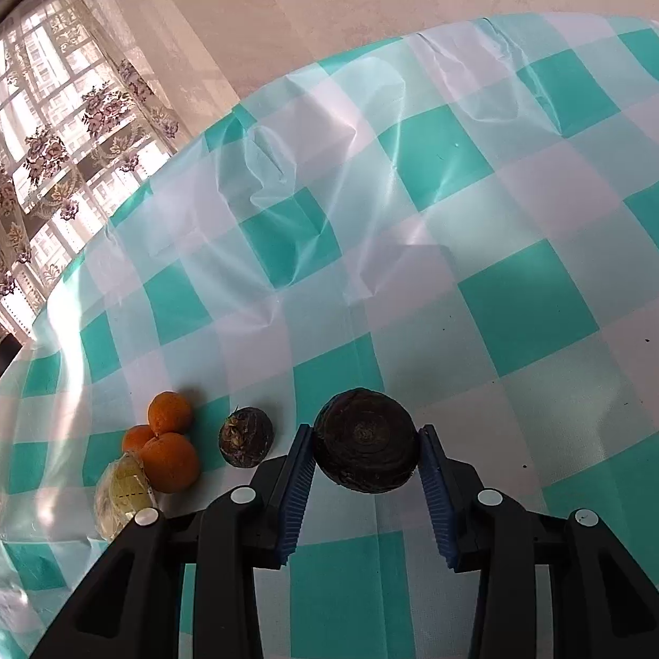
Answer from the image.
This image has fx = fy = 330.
Does the large dark fruit located at x=364, y=436 measure less than 0.9 inches from side to side? Answer yes or no. -> no
